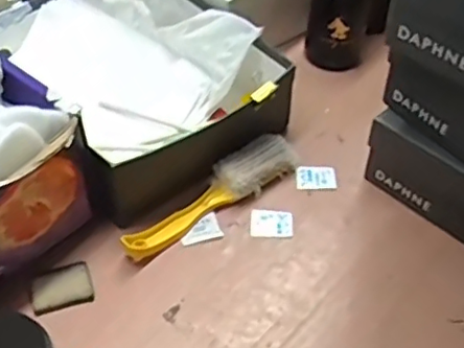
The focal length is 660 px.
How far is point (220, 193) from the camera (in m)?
0.71
